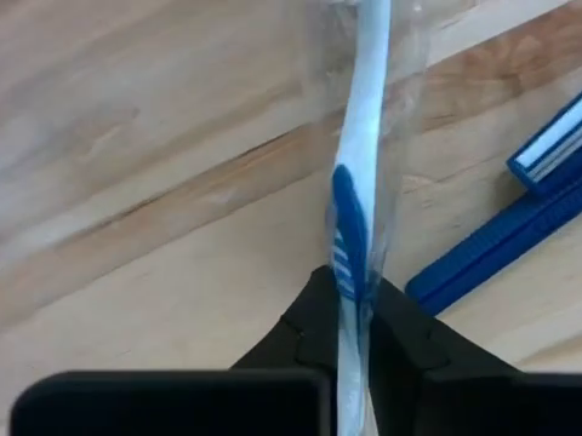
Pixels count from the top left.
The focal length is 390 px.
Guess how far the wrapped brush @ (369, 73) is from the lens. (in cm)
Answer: 8.4 centimeters.
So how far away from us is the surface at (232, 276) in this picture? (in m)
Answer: 0.103 meters.
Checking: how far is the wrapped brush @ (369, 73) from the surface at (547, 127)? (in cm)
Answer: 4.1 centimeters.
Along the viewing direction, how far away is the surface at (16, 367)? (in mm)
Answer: 110 millimeters.
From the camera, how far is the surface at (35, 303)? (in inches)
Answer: 4.0 inches.
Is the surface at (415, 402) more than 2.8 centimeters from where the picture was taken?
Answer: Yes.
